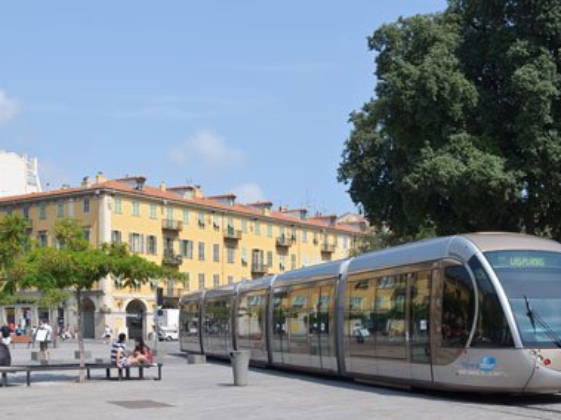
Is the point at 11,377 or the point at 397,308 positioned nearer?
the point at 397,308

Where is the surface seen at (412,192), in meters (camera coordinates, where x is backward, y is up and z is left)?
(-37.78, 0.57, -4.41)

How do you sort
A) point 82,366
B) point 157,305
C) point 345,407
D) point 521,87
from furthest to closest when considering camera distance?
1. point 157,305
2. point 521,87
3. point 82,366
4. point 345,407

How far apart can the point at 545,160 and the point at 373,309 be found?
14532 mm

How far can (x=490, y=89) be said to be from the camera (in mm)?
38627

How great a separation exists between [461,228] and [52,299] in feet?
136

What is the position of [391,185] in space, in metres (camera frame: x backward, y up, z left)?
(-42.61, 0.92, -4.19)

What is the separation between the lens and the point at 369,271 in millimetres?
24050

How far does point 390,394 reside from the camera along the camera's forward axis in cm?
2146

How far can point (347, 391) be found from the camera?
22.4 metres

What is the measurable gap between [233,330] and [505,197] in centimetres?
958

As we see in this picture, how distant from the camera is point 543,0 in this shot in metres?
37.1

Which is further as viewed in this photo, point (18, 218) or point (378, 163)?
point (378, 163)

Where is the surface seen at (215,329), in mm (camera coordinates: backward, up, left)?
(-39073, -4098, 2235)

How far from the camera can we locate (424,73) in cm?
3605

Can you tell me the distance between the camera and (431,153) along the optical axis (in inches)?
1415

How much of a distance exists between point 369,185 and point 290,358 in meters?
15.3

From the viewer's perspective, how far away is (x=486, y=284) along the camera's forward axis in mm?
18944

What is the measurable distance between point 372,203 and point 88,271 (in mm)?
15522

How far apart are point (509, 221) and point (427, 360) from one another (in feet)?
62.2

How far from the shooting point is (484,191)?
3510 cm

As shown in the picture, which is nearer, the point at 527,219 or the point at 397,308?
the point at 397,308

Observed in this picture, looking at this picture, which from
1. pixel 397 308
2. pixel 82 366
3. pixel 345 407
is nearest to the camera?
pixel 345 407
